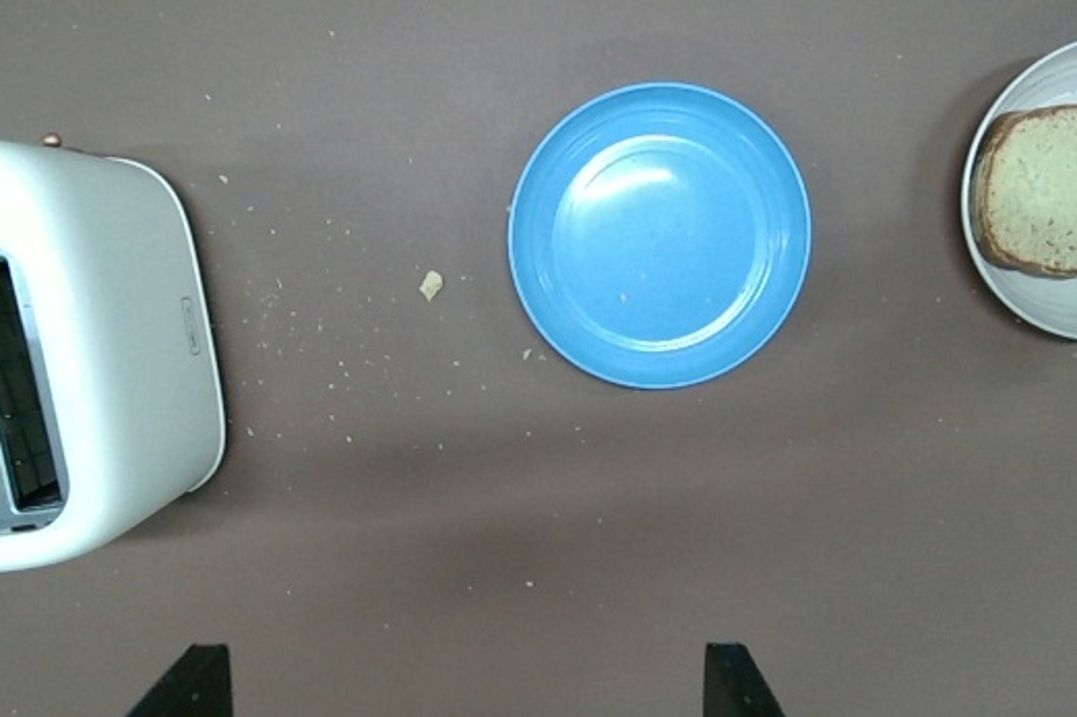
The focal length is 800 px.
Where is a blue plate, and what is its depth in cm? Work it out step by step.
Location: (660, 213)
Endpoints: (659, 83), (659, 387)
Apparent span = 387 - 83 = 304 px
Actual span ≈ 19.9 cm
Depth = focal length × actual span / apparent span = 800 × 19.9 / 304 = 52.4 cm
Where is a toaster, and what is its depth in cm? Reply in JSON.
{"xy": [52, 257], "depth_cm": 39.4}
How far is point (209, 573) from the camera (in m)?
0.581
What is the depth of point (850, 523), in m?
0.576
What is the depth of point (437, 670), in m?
0.591
